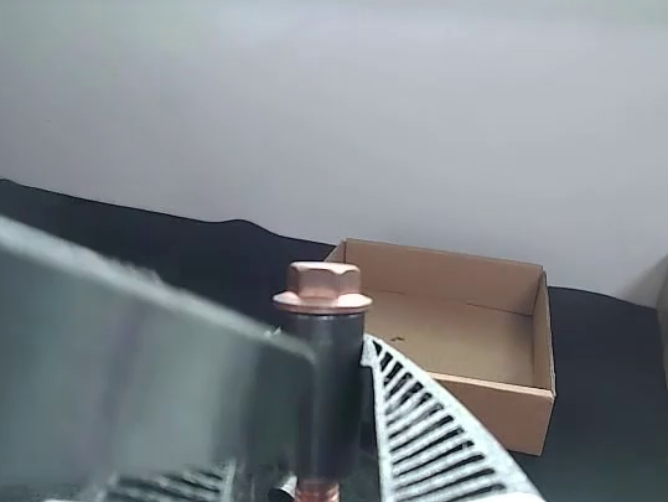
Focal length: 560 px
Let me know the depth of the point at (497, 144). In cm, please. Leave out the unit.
44.2

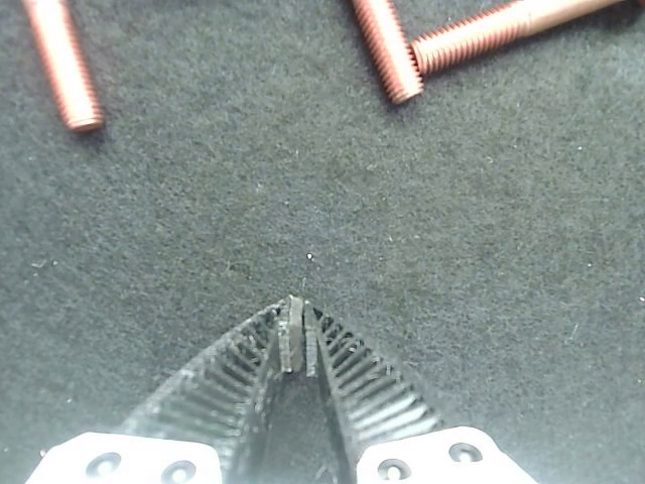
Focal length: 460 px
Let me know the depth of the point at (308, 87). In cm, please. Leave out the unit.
12.8

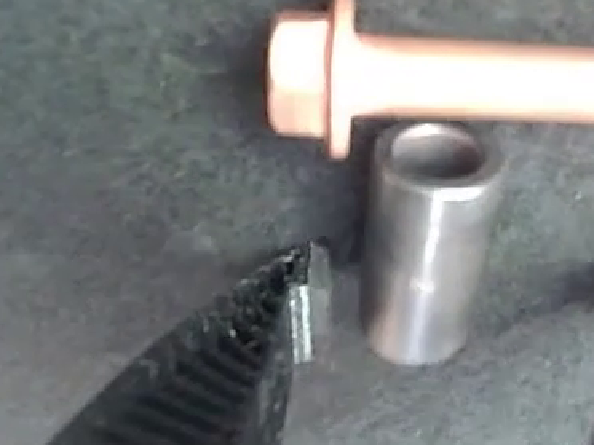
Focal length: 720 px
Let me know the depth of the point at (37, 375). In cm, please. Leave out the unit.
15.9

